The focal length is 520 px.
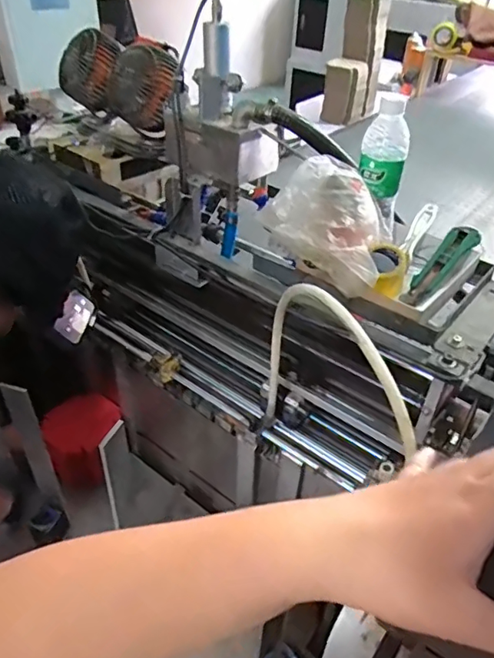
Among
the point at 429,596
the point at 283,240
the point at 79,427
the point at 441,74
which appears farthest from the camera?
the point at 441,74

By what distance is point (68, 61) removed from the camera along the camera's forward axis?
34.45 inches

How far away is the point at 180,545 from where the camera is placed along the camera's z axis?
0.878 ft

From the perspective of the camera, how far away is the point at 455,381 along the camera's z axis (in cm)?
60.3

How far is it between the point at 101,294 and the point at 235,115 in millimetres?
482

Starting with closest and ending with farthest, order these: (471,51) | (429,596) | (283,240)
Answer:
1. (429,596)
2. (283,240)
3. (471,51)

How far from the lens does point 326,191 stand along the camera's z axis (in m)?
0.638

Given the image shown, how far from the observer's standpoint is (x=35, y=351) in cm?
105.4

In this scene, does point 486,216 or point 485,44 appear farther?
point 485,44

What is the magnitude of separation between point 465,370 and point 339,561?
0.413m

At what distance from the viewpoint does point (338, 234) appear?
0.618 metres

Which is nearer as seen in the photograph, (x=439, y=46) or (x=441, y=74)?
(x=439, y=46)

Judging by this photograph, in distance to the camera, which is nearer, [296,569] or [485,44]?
[296,569]

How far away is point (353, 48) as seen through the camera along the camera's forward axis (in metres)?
1.668

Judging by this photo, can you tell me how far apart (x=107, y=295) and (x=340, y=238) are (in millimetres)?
584

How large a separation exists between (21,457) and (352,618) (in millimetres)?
864

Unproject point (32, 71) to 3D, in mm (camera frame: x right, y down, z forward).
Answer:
(-419, -503, 1024)

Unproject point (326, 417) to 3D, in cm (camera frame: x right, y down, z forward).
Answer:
(12.7, 14.1, 83.9)

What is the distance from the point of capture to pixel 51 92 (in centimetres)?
108.0

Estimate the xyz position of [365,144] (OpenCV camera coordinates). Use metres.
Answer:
(0.153, -0.239, 0.677)

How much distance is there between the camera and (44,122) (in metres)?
1.089

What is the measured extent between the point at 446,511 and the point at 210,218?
86.3cm

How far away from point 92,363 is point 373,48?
1.304 m
